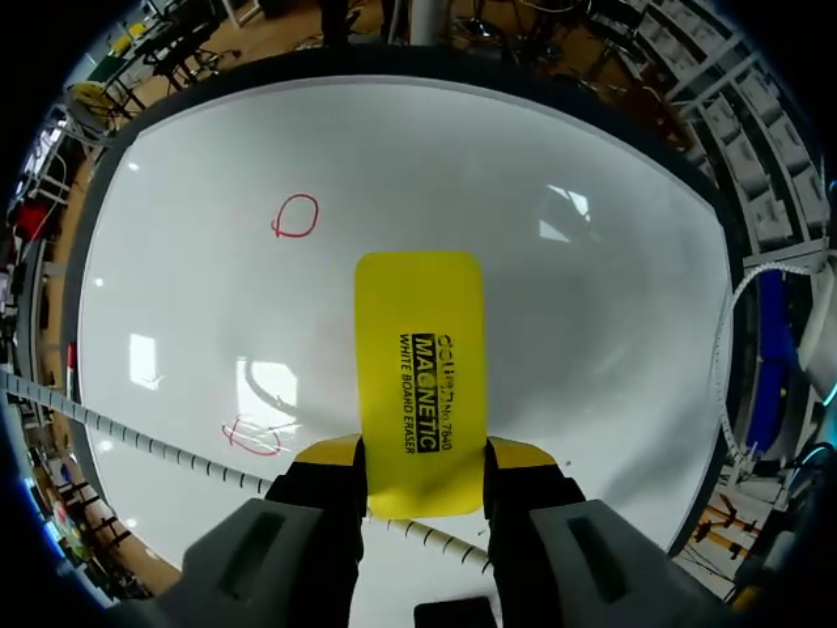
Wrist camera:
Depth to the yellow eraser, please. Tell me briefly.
9.5 cm, roughly.
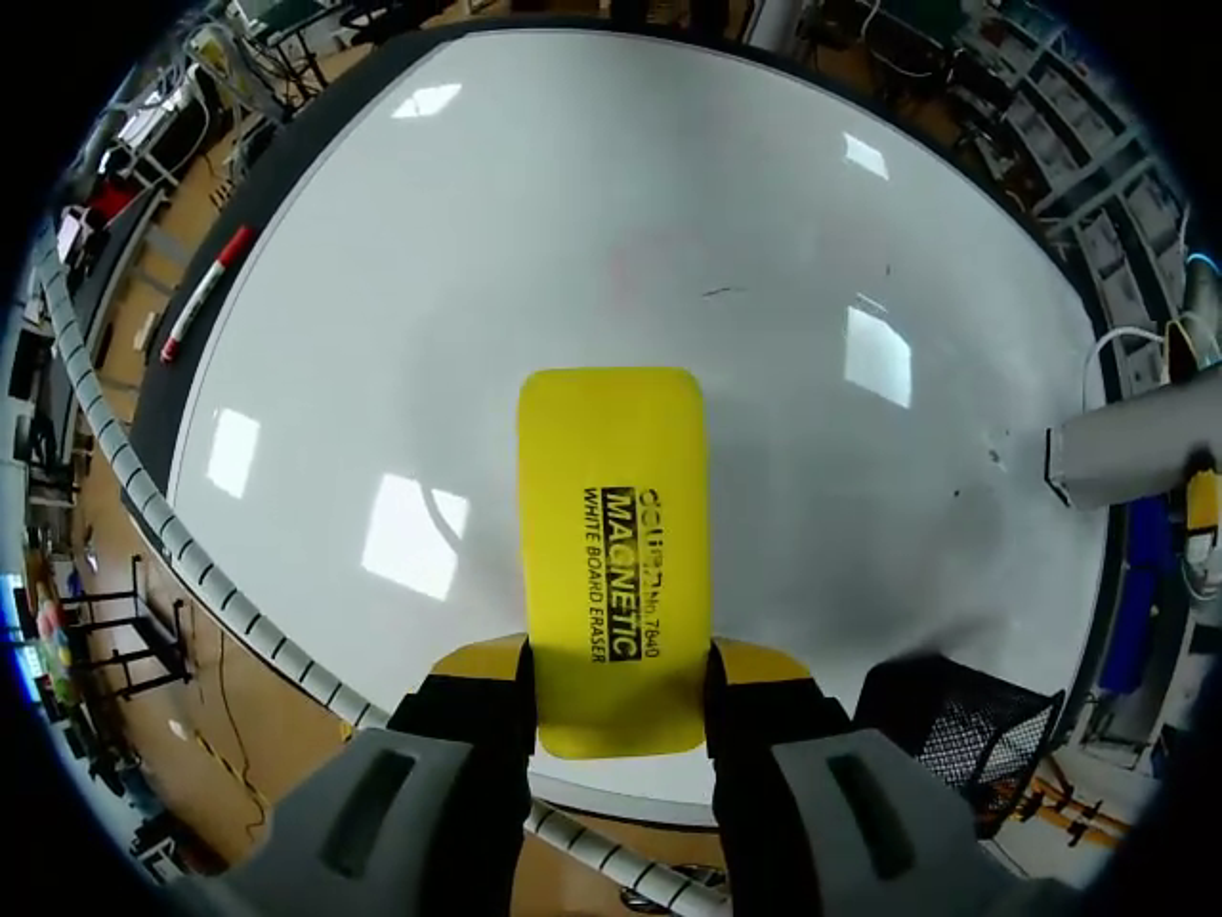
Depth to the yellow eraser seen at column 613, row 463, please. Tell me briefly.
9.3 cm, roughly.
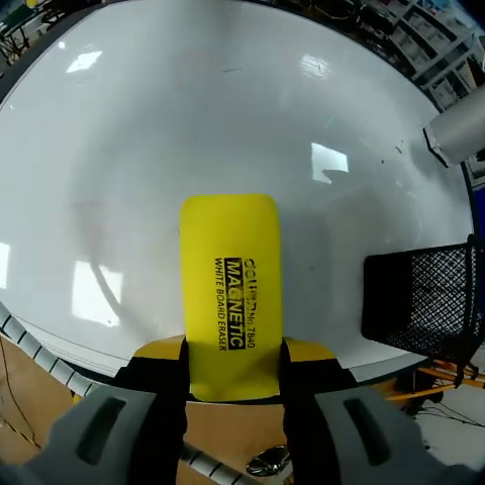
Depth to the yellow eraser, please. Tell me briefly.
9.3 cm, roughly.
